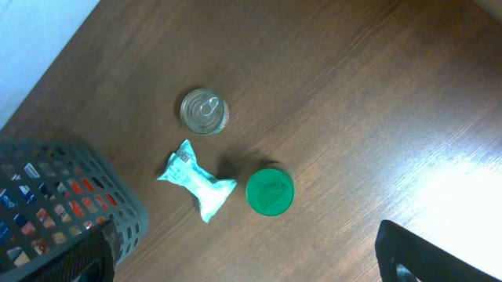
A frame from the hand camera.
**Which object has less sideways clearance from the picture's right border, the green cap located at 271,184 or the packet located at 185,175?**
the green cap

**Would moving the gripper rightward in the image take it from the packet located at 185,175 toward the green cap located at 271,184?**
yes

